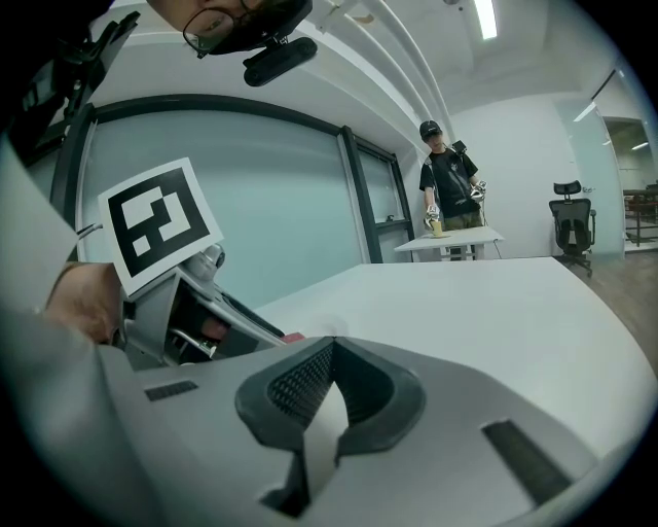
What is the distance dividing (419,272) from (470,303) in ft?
0.64

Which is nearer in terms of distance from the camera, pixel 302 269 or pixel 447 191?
pixel 302 269

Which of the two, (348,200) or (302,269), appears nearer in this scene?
(302,269)

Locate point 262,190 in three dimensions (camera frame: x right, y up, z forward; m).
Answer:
(-0.348, 0.362, 0.717)

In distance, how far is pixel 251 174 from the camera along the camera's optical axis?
2.213 feet

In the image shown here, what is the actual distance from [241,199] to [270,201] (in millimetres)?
152

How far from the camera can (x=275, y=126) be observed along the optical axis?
0.74 metres

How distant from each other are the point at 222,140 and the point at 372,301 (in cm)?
95.1

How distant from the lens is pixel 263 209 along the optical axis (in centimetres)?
72.4

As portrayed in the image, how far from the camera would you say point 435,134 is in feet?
3.12

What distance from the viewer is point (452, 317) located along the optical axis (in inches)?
6.96

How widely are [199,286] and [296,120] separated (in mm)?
1198

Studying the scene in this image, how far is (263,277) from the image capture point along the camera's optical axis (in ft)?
2.37

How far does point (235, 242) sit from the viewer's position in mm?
637

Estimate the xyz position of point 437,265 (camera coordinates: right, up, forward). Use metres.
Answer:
(0.300, -0.008, 0.394)

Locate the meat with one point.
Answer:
(292, 338)

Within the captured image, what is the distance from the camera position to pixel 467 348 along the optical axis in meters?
0.12

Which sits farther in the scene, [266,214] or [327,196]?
[327,196]
